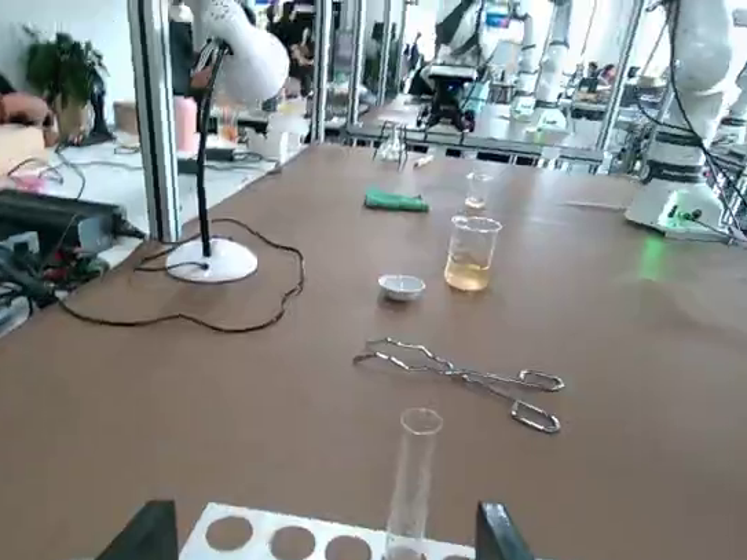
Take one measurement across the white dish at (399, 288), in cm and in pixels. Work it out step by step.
Physical size ≈ 6.2 cm
Opposite edges: (381, 288), (424, 288)
Size in the image = 424 - 381 = 43 px
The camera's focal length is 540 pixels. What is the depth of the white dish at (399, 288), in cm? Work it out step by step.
Distance from the camera = focal length · physical size / size in the image = 540 · 6.2 / 43 = 77.9 cm
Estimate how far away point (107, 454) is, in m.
0.447
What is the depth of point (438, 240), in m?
1.039
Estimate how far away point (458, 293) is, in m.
0.809
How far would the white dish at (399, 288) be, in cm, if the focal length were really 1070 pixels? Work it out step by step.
Distance from the camera = focal length · physical size / size in the image = 1070 · 6.2 / 43 = 154.3 cm
